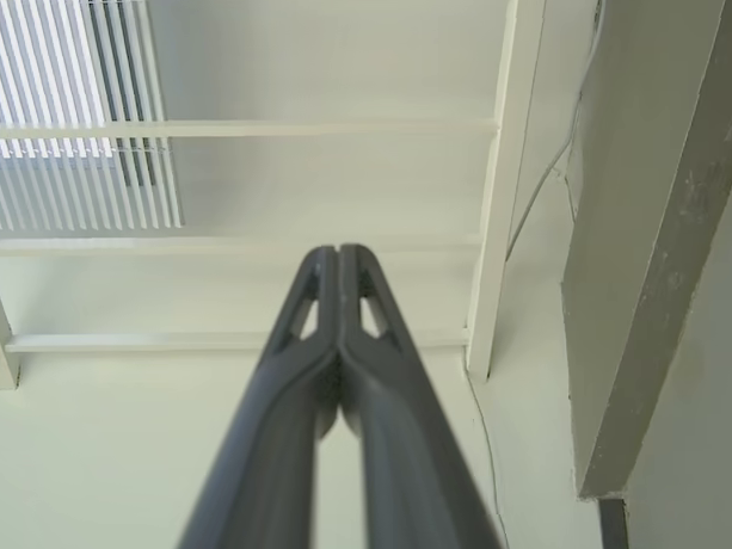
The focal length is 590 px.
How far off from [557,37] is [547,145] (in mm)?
190

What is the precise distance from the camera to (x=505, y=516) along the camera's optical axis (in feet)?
3.482

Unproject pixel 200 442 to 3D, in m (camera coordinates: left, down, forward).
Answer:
(0.298, 0.301, 1.064)

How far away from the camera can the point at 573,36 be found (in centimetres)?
98.1

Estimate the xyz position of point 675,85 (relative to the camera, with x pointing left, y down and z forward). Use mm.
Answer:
(-382, -234, 727)

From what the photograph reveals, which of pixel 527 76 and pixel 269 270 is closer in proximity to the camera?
pixel 527 76

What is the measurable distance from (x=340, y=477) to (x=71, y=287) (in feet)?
2.002

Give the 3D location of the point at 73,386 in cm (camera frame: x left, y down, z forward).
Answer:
(54.4, 20.9, 107.3)

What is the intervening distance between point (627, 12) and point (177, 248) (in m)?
0.786

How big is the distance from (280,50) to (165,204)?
0.346 meters

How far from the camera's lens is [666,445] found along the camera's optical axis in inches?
36.99

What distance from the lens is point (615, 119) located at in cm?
89.1

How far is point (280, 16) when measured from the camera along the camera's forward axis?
0.972m

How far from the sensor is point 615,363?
92.4 centimetres

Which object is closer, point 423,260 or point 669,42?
point 669,42

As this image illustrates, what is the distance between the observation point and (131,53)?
830mm

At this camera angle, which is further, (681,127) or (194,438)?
(194,438)

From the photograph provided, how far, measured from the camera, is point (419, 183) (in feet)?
3.750

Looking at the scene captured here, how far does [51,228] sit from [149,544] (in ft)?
1.921

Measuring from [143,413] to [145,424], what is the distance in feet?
0.062

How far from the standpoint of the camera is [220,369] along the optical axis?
43.01 inches
